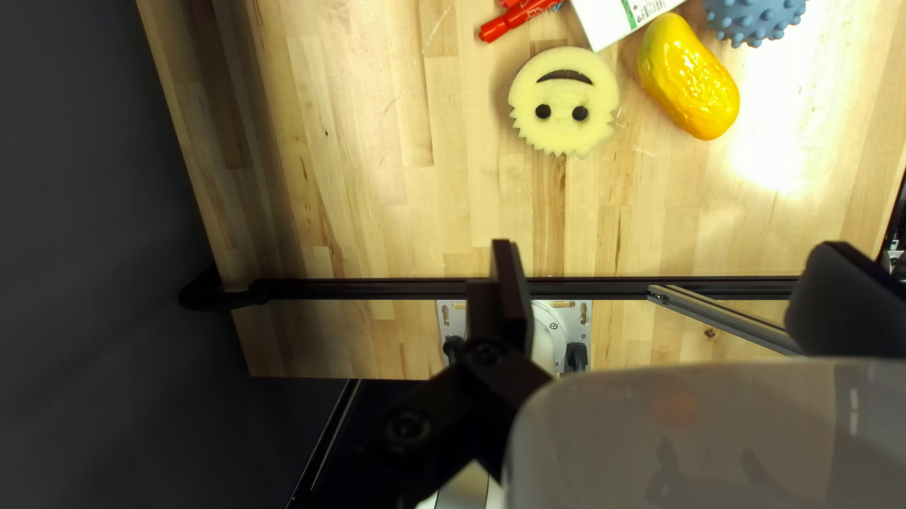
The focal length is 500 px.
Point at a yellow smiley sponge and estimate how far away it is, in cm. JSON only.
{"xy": [564, 92], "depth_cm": 46.9}
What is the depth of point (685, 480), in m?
0.06
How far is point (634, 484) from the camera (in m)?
0.06
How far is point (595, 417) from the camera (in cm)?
7.1
